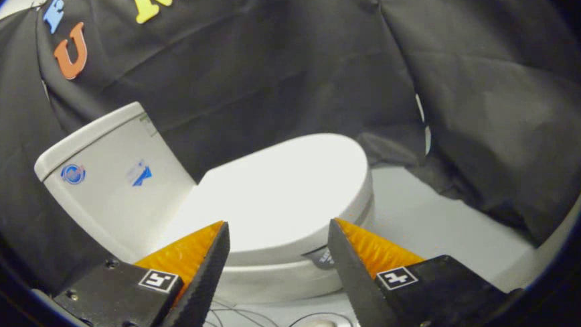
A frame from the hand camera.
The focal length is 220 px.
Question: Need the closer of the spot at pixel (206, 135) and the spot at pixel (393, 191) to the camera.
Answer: the spot at pixel (393, 191)

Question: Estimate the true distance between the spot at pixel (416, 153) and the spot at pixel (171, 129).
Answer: 132.8 cm

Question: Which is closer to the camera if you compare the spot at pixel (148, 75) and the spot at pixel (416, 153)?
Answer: the spot at pixel (148, 75)

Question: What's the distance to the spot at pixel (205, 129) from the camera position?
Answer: 105.9 cm

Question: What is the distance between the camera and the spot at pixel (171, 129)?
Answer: 104.0 cm

